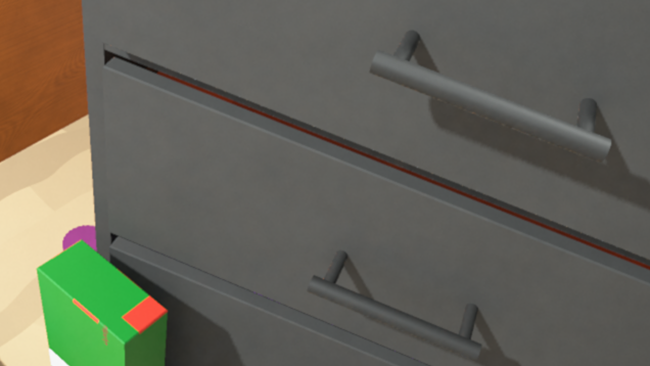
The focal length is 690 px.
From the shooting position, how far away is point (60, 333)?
0.531 meters

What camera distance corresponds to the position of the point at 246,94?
0.383 metres

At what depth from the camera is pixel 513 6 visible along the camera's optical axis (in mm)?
296

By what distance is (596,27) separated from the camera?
0.944 feet

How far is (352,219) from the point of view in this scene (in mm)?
417

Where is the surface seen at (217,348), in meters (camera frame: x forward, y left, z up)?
(0.565, 0.085, -0.132)

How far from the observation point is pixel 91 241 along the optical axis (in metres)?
0.694

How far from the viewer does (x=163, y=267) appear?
1.708 ft

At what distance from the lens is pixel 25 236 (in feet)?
2.349

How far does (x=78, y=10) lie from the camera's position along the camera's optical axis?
95.0cm
